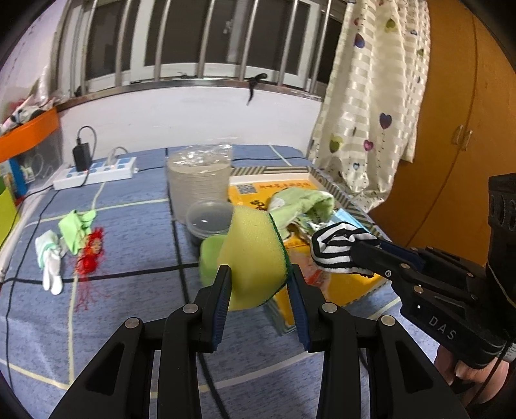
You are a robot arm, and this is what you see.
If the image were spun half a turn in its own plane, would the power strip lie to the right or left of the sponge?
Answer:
Right.
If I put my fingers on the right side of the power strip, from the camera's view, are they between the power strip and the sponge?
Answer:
Yes.
